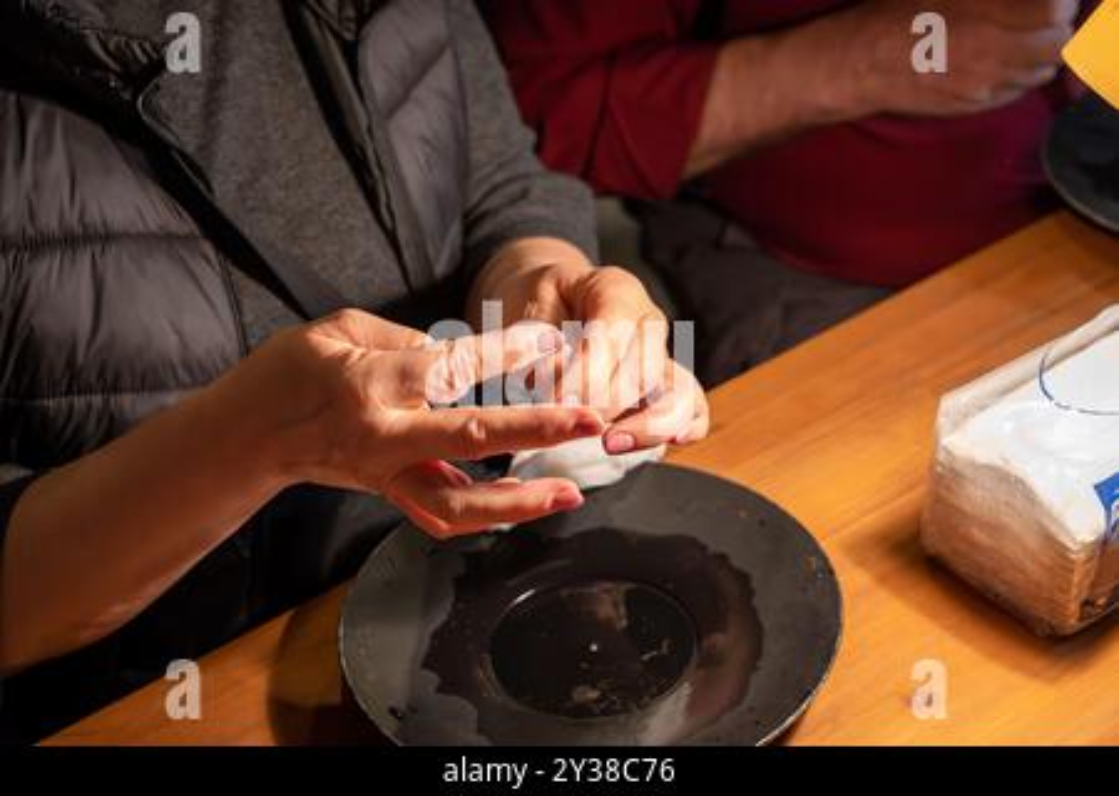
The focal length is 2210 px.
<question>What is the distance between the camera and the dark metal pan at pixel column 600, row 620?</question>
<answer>Around 0.997 meters.</answer>
